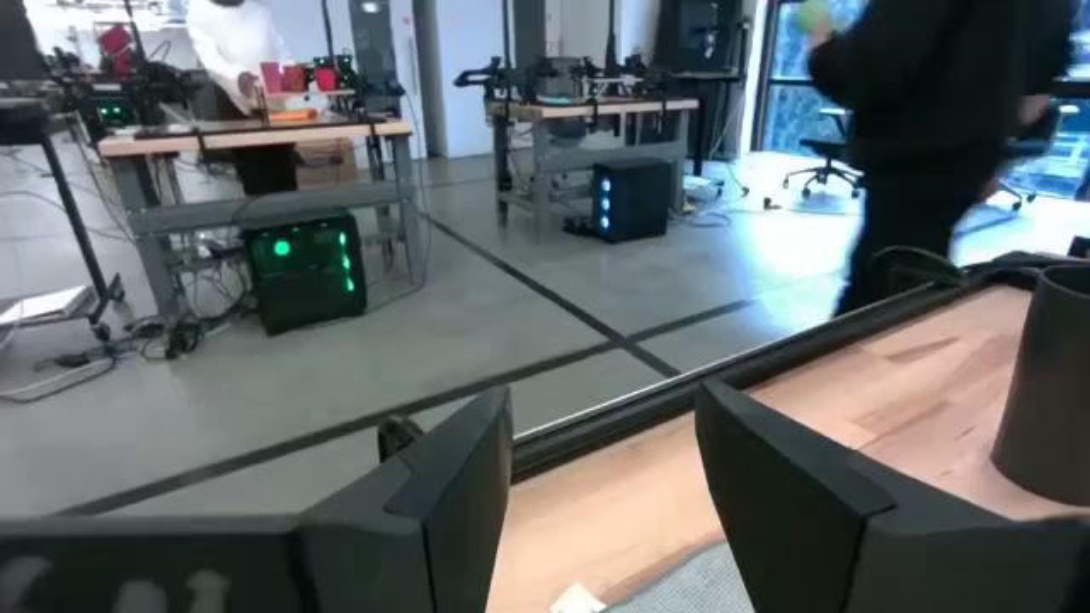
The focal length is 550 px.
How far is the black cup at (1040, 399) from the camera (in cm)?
34.4
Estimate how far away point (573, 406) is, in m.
1.876
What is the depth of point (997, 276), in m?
0.661
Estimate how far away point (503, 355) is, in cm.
224.7
